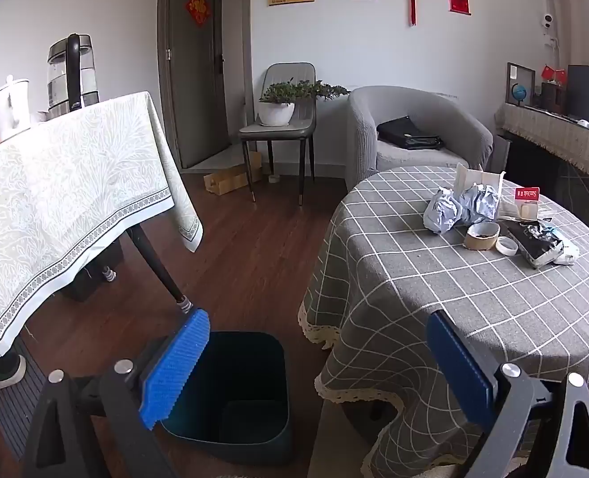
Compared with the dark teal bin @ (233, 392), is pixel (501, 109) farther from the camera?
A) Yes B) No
A
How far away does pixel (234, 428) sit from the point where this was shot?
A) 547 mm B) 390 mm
A
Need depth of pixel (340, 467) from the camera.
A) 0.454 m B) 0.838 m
A
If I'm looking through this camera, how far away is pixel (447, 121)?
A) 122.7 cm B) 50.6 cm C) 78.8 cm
A
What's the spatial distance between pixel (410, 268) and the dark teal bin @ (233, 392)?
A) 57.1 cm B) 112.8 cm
A
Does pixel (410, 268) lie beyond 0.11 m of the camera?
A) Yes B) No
A
